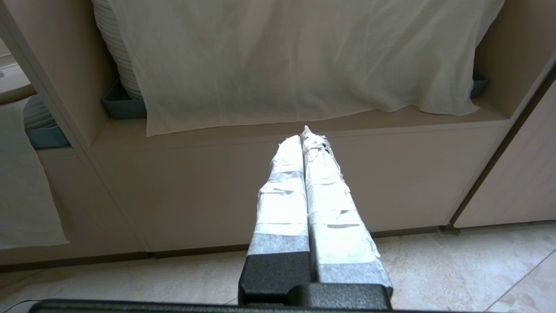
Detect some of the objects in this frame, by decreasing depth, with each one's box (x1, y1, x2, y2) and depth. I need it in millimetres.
- teal storage tray: [470, 70, 489, 99], 565 mm
- white cloth: [0, 98, 68, 250], 543 mm
- teal storage tray: [102, 78, 147, 120], 537 mm
- white cloth: [109, 0, 503, 136], 496 mm
- teal storage tray: [25, 125, 70, 149], 478 mm
- white cloth: [92, 0, 142, 99], 472 mm

